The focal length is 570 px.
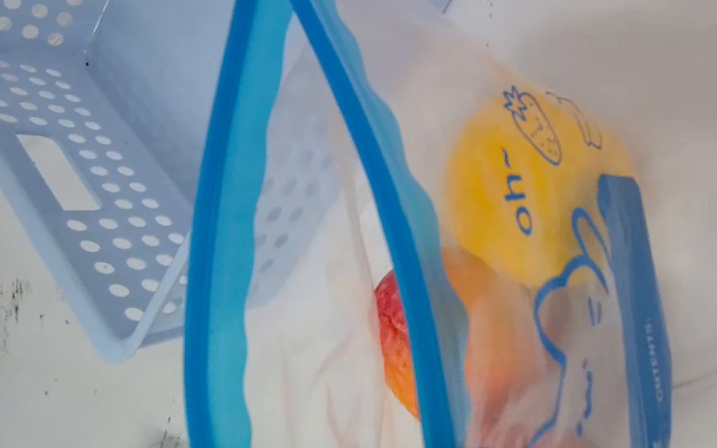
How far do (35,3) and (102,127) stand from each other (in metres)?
0.087

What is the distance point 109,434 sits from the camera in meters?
0.395

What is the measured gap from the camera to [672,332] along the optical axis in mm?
199

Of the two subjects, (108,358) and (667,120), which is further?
(108,358)

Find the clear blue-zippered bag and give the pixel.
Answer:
[583, 347]

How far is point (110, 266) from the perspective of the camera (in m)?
0.288

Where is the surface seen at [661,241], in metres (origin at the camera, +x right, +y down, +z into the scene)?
(0.115, 0.006, 0.200)

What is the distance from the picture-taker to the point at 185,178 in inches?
14.11

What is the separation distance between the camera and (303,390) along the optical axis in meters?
0.305

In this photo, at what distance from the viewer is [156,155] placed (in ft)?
1.223

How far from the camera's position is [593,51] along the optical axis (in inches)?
8.44

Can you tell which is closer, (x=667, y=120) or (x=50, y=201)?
(x=667, y=120)

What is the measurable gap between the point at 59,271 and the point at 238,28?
0.661 feet

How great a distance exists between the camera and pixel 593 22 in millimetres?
214

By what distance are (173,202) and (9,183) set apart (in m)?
0.077

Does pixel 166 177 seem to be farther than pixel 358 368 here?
Yes

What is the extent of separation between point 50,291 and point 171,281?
0.808ft

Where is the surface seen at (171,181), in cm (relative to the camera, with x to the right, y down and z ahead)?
(-11.0, -2.6, 36.4)
